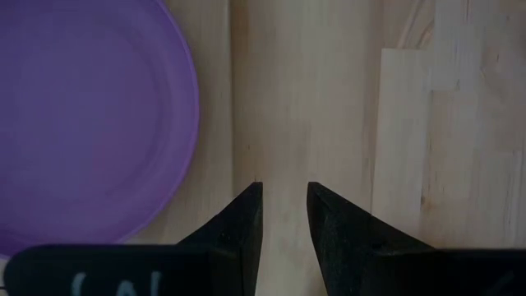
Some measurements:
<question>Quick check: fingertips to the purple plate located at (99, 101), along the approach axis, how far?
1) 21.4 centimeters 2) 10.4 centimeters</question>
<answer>2) 10.4 centimeters</answer>
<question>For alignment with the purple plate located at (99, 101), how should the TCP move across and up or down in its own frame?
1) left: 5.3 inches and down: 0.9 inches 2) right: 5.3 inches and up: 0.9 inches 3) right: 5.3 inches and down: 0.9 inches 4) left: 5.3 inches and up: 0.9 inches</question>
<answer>4) left: 5.3 inches and up: 0.9 inches</answer>
